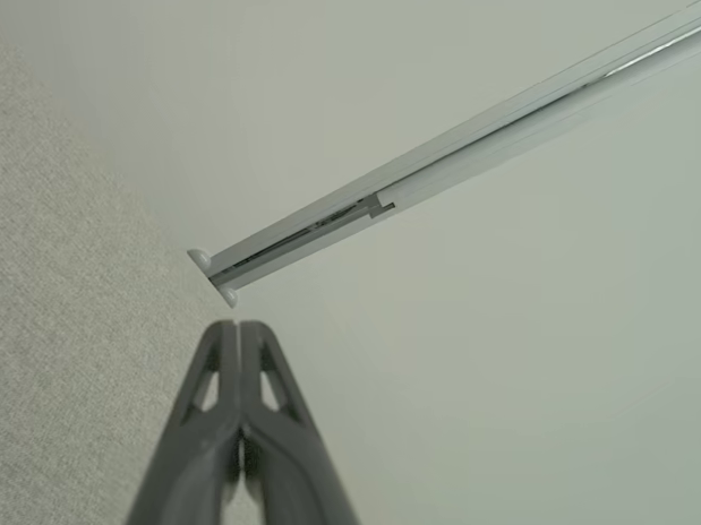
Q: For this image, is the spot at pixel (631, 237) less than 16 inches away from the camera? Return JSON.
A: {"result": false}
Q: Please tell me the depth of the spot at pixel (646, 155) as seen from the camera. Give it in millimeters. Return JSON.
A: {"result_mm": 784}
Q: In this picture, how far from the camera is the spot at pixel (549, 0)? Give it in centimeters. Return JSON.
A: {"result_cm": 67.8}
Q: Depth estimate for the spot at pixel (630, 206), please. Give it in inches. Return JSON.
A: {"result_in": 32.2}
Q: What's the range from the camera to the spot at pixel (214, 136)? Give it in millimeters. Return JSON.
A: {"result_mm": 708}
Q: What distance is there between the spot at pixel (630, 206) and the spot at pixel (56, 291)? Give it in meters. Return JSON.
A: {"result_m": 0.773}
